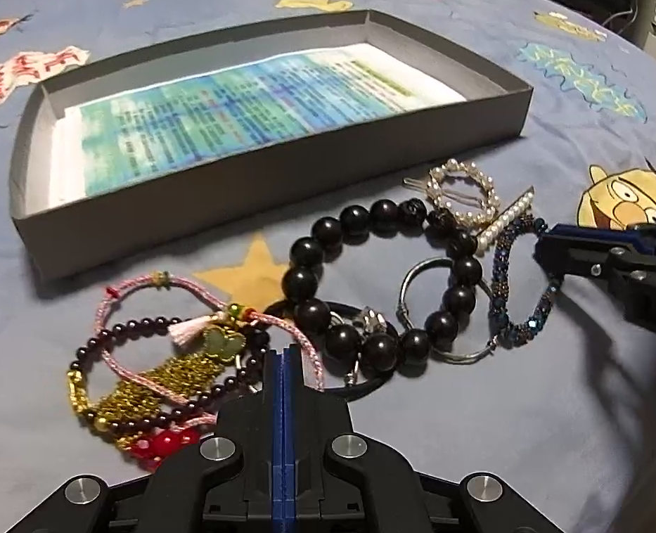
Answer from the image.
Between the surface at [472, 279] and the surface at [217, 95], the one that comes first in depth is the surface at [472, 279].
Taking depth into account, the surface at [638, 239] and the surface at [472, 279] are 9.0 cm apart.
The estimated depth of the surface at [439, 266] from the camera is 19.4 cm.
